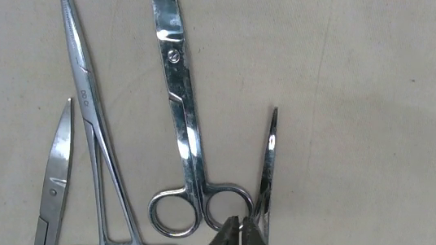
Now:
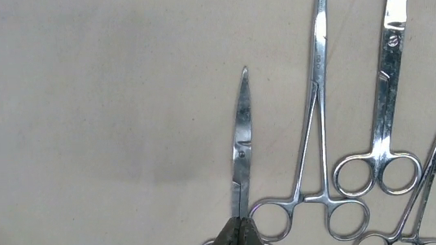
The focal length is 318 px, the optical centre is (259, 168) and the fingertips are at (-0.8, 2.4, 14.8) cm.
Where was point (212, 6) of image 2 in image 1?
out of view
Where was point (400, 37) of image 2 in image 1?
[181, 51]
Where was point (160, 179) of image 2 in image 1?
out of view
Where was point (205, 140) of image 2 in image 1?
out of view
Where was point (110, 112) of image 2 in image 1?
out of view
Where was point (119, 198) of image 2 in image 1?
out of view
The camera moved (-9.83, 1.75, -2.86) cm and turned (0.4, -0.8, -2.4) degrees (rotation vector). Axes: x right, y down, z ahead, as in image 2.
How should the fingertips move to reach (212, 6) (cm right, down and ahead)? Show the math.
In image 1: out of view, so can't triangulate
Depth by eye ≈ 15.3 cm
Right of the camera = (x - centre x) × depth / focal length = (212 - 259) × 15.3 / 318 = -2.3 cm
Down from the camera = (y - centre y) × depth / focal length = (6 - 168) × 15.3 / 318 = -7.8 cm
Offset = (right, down, depth) - fingertips = (-2.3, -7.8, 15.3) - (-0.8, 2.4, 14.8) = (-1.5, -10.2, 0.5) cm
Between the fingers? no
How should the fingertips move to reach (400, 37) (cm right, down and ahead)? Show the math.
In image 1: (181, 51)
Lens distortion: small
With the camera's turn undone = (181, 51) rotated by (-0.4, 0.8, 2.4) degrees = (191, 51)
Shift in x = 191 - 400 = -209 px
Pixels from centre = 191 - 259 = -68 px
Depth = (focal length × move right - pixels from centre × move ahead) / shift = (318 × (-9.83) - (-68) × (-2.86)) / (-209) = (-3125.94 - 194.48) / (-209) = -3320.42 / (-209) = 15.9 cm
Right of the camera ≈ 7.1 cm
Down from the camera ≈ -6.7 cm
Offset = (right, down, depth) - fingertips = (7.1, -6.7, 15.9) - (-0.8, 2.4, 14.8) = (7.9, -9.1, 1.1) cm
Between the fingers? no
